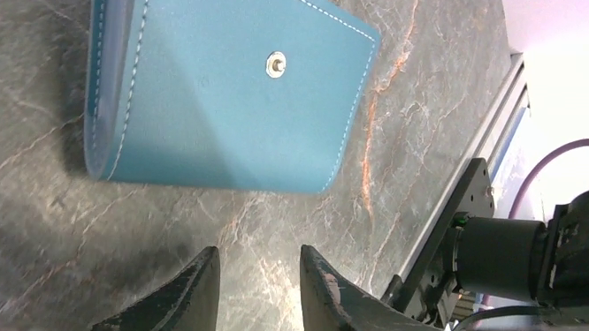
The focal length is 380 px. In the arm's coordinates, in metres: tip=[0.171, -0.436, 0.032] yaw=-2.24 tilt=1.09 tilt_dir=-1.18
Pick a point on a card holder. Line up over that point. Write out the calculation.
Card holder: at (230, 73)
Where the gripper would land: (226, 251)
Gap right in the image ~ -0.026 m
Gap up in the image ~ 0.061 m
Image right, in the arm's axes = (cos(yaw), sin(yaw)) = (cos(-2.24), sin(-2.24)) = (-0.620, -0.784)
Image up, in the arm's axes = (-sin(yaw), cos(yaw)) = (0.784, -0.620)
Move = gap right * image right + gap up * image up = -0.026 * (-0.620, -0.784) + 0.061 * (0.784, -0.620) = (0.064, -0.017) m
New position = tip + move = (0.171, -0.436) + (0.064, -0.017) = (0.235, -0.453) m
Length of the move = sqrt(0.064**2 + (-0.017)**2) = 0.066 m
Already lined up (within 0.02 m)? 0.066 >= 0.02, so no
